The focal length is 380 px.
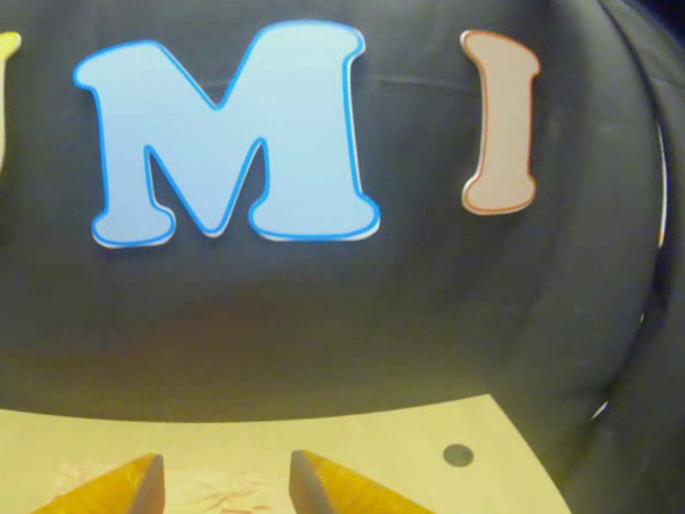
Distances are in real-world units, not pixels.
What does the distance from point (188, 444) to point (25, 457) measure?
28.7 centimetres

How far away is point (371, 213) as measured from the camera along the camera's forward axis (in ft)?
1.526

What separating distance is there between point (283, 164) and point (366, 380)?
385mm

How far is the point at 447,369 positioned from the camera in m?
0.598

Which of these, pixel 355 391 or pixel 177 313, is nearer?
pixel 177 313

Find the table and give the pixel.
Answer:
[221,433]

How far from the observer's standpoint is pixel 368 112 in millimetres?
442

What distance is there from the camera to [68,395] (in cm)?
44.5

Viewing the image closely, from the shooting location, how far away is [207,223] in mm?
431

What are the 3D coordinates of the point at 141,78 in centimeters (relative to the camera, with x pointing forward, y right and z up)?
(37.6, -22.8, 27.2)

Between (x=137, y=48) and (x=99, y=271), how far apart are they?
35.7 centimetres

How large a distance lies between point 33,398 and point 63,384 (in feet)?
0.295

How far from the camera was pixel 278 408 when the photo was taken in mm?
546

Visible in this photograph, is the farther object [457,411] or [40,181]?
[457,411]

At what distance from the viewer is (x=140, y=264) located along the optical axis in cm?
42.7

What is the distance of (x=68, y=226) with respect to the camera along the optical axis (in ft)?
1.285

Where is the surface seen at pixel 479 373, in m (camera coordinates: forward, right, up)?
(0.623, 0.265, -0.224)

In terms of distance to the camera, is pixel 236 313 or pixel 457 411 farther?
pixel 457 411
